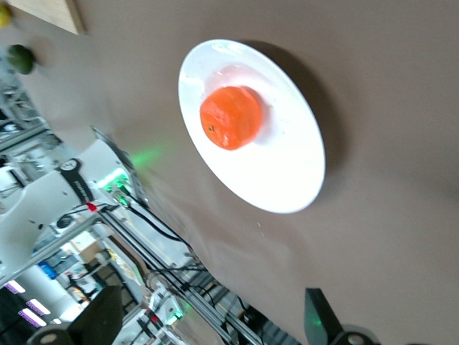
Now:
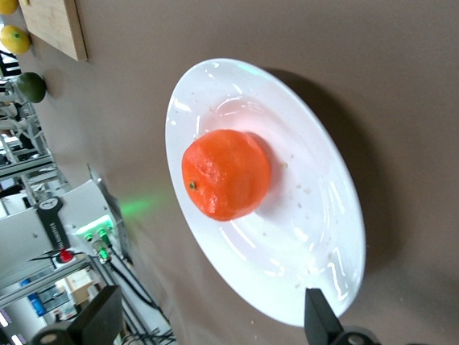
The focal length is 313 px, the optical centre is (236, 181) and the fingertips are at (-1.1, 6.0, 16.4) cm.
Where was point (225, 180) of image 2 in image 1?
[234, 122]
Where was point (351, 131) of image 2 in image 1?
[311, 80]
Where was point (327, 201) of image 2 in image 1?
[300, 126]
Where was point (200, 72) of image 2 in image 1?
[205, 48]
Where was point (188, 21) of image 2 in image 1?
[185, 4]
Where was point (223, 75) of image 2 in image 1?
[222, 49]
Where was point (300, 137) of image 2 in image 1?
[279, 87]
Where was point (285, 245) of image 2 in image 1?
[276, 159]
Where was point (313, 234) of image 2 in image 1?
[293, 150]
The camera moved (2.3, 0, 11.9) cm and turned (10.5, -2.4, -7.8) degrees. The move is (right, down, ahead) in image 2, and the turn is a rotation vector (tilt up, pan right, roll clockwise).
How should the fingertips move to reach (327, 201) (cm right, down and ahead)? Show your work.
Same point in image 1: (300, 126)
Lens distortion: small
With the camera's turn undone = (300, 126) rotated by (-10.5, 2.4, 7.8) degrees = (316, 194)
Shift in x = 316 - 327 = -11 px
Pixels from centre = 316 - 236 = 80 px
Depth = (focal length * move right - pixels from centre * move ahead) / shift = (313 * 2.3 - 80 * 11.9) / (-11) = (719.9 - 952) / (-11) = -232.1 / (-11) = 21.1 cm
Right of the camera = (x - centre x) * depth / focal length = (327 - 236) * 21.1 / 313 = 6.1 cm
Down from the camera = (y - centre y) * depth / focal length = (201 - 181) * 21.1 / 313 = 1.3 cm
From the fingertips = (right, down, depth) - fingertips = (6.1, 1.3, 21.1) - (-1.1, 6.0, 16.4) = (7.2, -4.7, 4.7) cm
Between the fingers? no
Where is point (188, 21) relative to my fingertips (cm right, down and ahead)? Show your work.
Same point in image 1: (185, 4)
Lens distortion: small
With the camera's turn undone = (185, 4) rotated by (-10.5, 2.4, 7.8) degrees = (221, 70)
Shift in y = 70 - 21 = 49 px
Pixels from centre = 70 - 181 = -111 px
Depth = (focal length * move down - pixels from centre * move ahead) / shift = (313 * 0 - (-111) * 11.9) / 49 = (0 - (-1320.9)) / 49 = 1320.9 / 49 = 27.0 cm
Right of the camera ≈ -4.2 cm
Down from the camera ≈ -14.0 cm
From the fingertips = (right, down, depth) - fingertips = (-4.2, -14.0, 27.0) - (-1.1, 6.0, 16.4) = (-3.1, -20.0, 10.6) cm
Between the fingers? no
